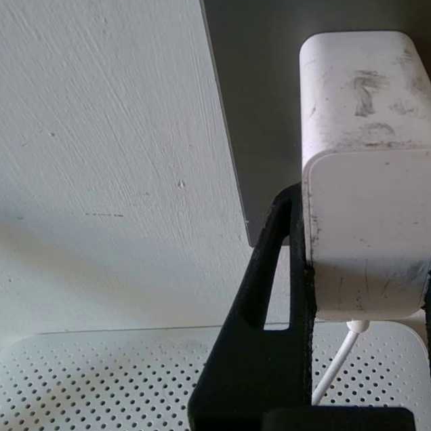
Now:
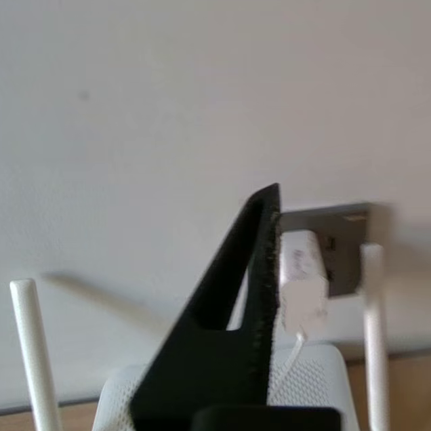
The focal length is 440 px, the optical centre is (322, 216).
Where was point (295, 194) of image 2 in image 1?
out of view
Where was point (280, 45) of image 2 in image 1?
out of view
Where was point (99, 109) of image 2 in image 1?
out of view
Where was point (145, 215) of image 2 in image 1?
out of view
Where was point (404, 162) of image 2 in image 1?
out of view
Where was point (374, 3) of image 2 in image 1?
out of view
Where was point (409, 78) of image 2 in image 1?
out of view
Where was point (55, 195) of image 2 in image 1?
out of view
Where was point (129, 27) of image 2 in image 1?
out of view
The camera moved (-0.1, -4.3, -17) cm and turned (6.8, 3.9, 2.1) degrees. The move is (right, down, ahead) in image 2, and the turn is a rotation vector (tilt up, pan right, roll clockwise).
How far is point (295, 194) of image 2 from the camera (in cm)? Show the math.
In image 1: out of view, so can't triangulate
Depth ≈ 27.8 cm
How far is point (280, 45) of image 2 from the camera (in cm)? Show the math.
In image 1: out of view, so can't triangulate
Depth ≈ 22.5 cm
